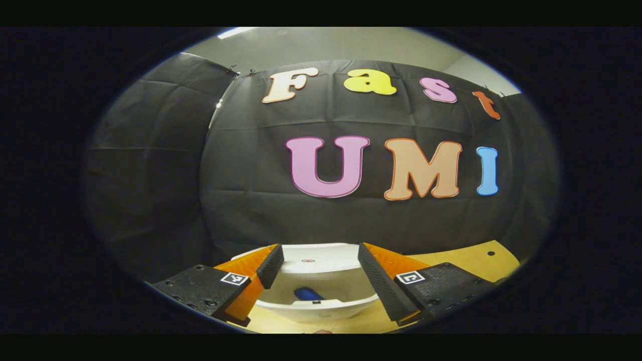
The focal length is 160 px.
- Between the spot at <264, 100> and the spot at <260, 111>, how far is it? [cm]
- about 8.2 cm
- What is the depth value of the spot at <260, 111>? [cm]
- about 64.2 cm
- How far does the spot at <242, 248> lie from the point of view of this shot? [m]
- about 0.712 m
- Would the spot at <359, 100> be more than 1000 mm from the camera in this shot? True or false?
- false
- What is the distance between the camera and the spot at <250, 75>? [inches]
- about 26.0 in
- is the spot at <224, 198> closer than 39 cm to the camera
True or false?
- false
